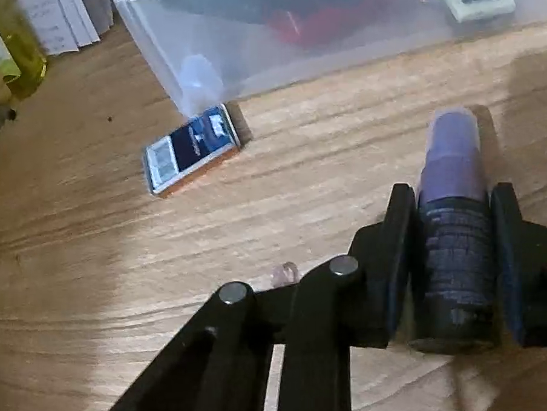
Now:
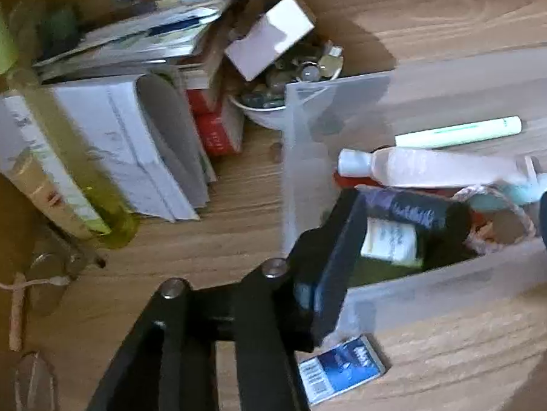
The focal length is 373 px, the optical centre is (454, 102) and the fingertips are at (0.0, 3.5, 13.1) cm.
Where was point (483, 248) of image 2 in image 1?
out of view
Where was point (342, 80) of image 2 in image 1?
out of view
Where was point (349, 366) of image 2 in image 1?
[200, 140]
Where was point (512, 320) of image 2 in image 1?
[406, 82]
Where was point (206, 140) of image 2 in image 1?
out of view
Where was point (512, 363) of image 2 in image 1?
[403, 131]
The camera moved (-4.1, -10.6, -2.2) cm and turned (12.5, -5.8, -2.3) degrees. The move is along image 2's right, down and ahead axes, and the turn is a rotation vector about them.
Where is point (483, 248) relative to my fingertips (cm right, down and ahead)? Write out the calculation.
Match in image 1: out of view, so can't triangulate
Estimated depth ≈ 20.1 cm
Right of the camera ≈ 1.6 cm
Down from the camera ≈ 8.4 cm
Offset = (right, down, depth) − fingertips = (1.6, 8.4, 20.1) − (0.0, 3.5, 13.1) = (1.6, 4.9, 7.0) cm
Between the fingers? no
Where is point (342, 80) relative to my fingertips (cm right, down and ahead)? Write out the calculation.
Match in image 1: out of view, so can't triangulate
Estimated depth ≈ 25.8 cm
Right of the camera ≈ -8.0 cm
Down from the camera ≈ -1.5 cm
Offset = (right, down, depth) − fingertips = (-8.0, -1.5, 25.8) − (0.0, 3.5, 13.1) = (-8.0, -5.0, 12.7) cm
Between the fingers? no
